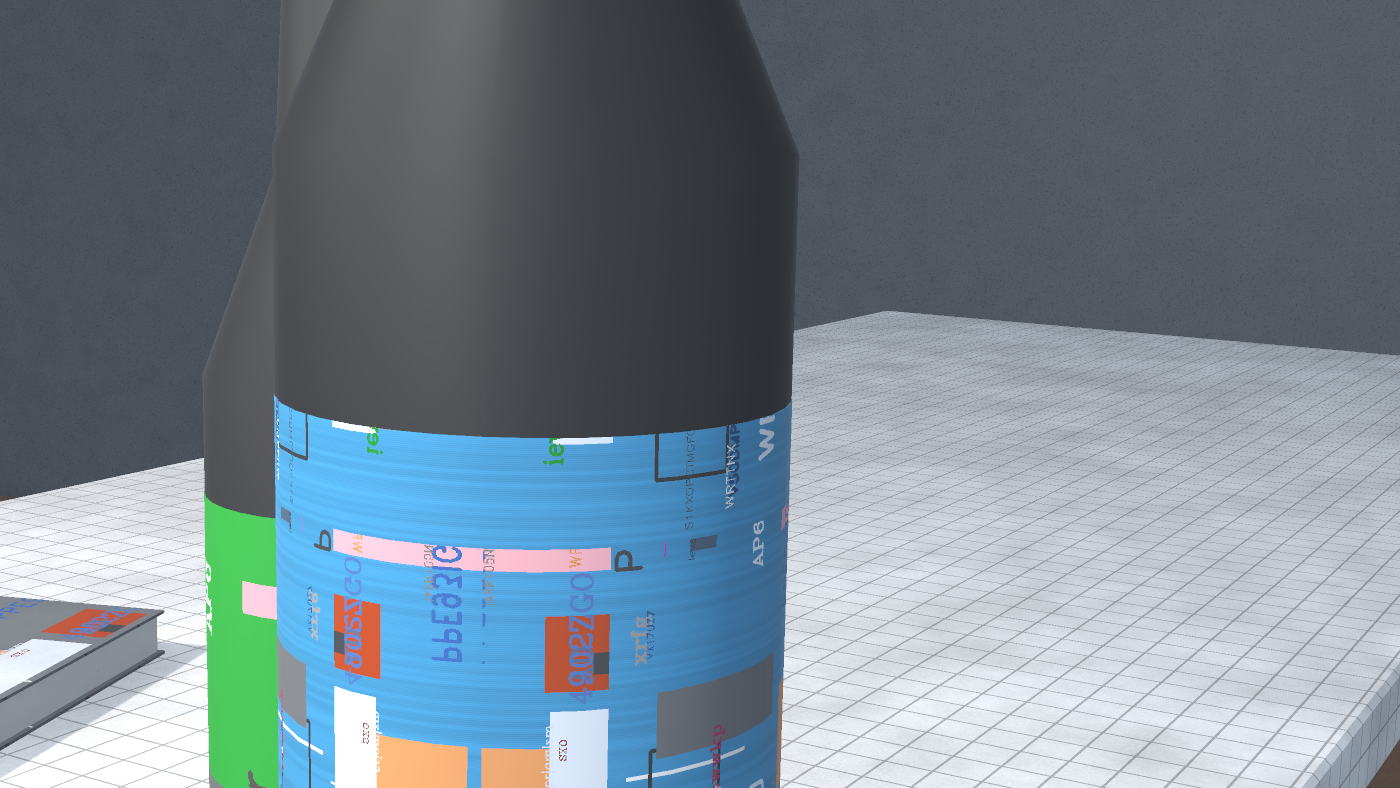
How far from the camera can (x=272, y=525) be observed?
35.5cm

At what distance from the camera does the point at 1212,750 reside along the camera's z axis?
58.4cm

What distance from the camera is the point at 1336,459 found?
3.458 feet

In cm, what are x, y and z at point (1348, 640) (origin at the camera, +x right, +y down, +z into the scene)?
(23.7, 9.0, 70.5)

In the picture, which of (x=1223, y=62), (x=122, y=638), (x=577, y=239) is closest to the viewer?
(x=577, y=239)

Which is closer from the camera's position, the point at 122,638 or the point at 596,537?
the point at 596,537

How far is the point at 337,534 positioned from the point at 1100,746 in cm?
37.6

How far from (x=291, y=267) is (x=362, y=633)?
0.166 feet

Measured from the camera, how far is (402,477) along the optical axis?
254 mm

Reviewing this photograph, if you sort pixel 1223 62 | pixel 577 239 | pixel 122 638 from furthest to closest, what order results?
pixel 1223 62 > pixel 122 638 > pixel 577 239

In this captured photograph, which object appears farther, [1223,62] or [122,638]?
[1223,62]

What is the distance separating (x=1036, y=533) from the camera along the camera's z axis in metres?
0.862

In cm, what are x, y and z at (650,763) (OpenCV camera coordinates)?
(-0.7, 5.0, 26.2)

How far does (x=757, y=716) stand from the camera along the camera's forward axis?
0.277 meters

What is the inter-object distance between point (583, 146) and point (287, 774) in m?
0.103

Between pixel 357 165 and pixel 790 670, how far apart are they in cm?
42.7

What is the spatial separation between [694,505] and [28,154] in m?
4.368

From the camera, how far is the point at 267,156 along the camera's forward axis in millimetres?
4107

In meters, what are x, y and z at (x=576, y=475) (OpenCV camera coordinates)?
(-0.016, 0.011, 0.252)

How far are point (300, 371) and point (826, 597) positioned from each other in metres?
0.500

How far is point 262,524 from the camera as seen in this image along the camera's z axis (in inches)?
14.00

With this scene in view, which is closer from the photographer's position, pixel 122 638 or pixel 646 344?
pixel 646 344

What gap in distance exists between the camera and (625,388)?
0.252 m
